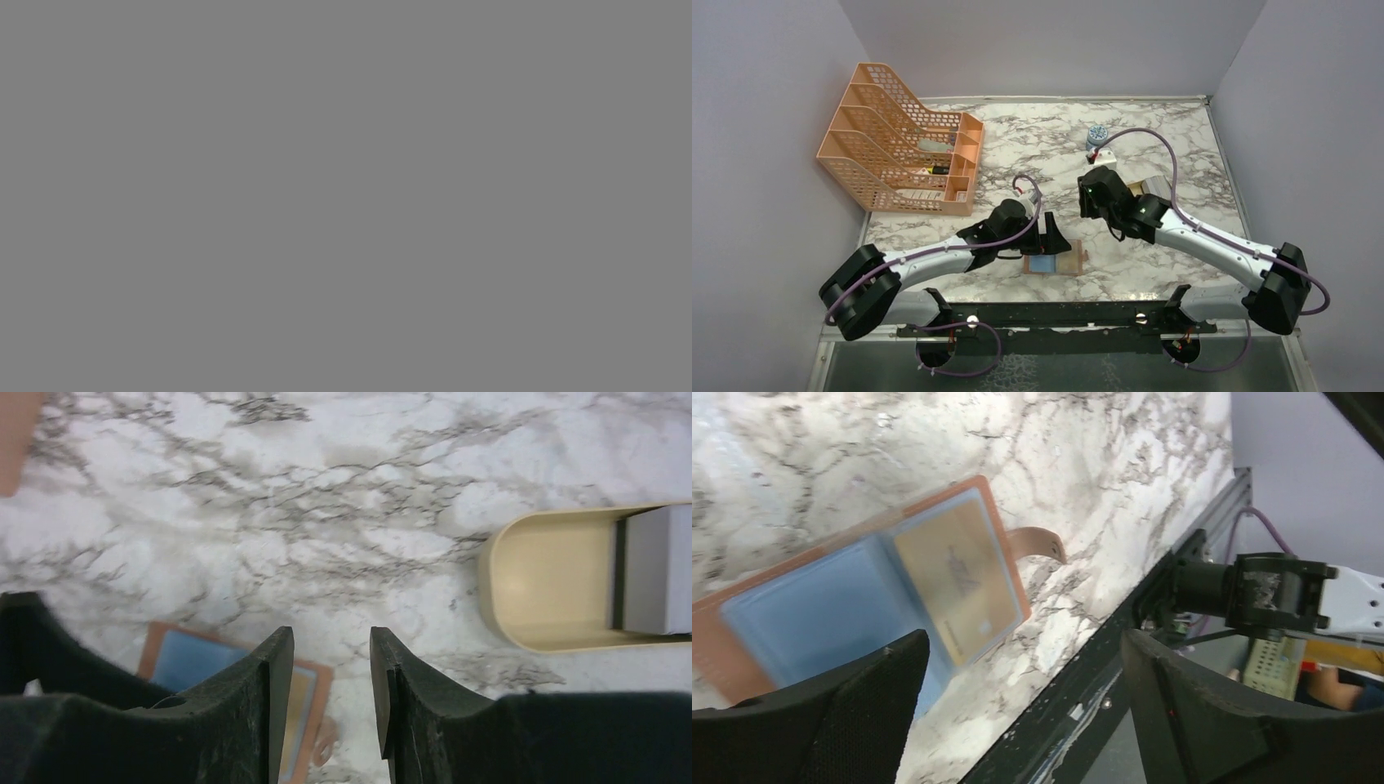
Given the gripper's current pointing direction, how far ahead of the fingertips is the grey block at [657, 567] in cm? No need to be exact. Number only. 8
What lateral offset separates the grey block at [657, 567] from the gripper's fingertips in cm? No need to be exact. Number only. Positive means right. 22
